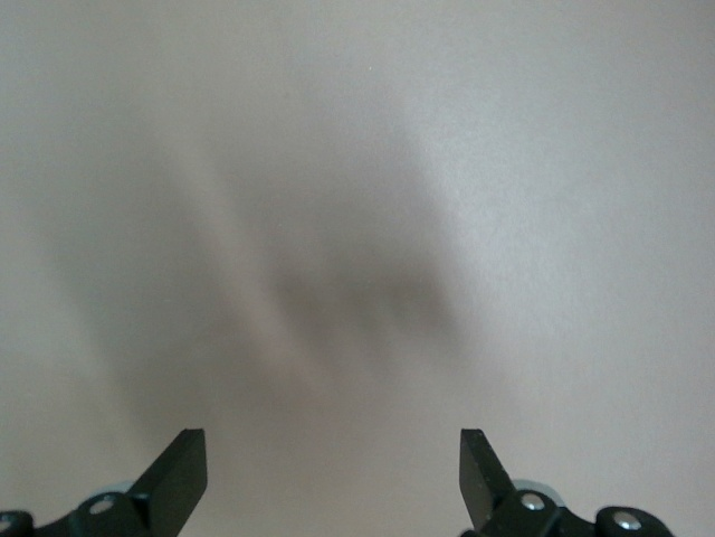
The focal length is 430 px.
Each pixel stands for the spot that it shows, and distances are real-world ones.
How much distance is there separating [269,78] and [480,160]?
137 millimetres

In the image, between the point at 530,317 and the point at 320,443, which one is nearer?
the point at 530,317

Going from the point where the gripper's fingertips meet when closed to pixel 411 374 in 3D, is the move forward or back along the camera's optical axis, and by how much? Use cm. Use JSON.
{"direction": "forward", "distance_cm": 11.2}

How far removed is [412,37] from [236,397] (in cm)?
25.4

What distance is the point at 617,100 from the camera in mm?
239

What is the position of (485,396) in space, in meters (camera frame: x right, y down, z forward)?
(0.078, 0.078, 0.272)

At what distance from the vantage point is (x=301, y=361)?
0.286 m

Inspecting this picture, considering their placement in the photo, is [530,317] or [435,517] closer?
[530,317]

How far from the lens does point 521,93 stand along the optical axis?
245 millimetres

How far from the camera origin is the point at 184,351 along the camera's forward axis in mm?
297

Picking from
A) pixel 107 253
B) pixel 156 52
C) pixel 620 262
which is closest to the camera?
pixel 620 262

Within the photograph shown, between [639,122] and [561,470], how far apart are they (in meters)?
0.213

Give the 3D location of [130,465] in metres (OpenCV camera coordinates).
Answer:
(-0.169, 0.141, 0.315)

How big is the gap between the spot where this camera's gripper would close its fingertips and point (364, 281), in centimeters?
12.3

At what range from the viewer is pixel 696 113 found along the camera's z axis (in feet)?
0.768

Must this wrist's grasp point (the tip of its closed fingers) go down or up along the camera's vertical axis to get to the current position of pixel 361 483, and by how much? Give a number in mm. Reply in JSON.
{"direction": "down", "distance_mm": 80}

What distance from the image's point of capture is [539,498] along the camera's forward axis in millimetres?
103

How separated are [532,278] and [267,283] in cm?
16.5

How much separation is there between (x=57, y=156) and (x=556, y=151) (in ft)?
1.050

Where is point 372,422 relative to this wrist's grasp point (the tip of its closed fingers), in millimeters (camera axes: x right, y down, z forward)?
(18, 36, 120)

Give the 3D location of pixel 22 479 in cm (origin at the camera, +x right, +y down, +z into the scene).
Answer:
(-25.9, 15.8, 33.0)

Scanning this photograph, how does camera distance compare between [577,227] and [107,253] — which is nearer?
[577,227]

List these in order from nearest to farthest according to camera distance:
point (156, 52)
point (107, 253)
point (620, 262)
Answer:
point (620, 262) < point (156, 52) < point (107, 253)

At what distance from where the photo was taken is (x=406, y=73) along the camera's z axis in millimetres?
253

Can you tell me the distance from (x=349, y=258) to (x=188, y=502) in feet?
0.544

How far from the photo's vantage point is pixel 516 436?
0.895 ft

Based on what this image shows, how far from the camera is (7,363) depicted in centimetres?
31.7
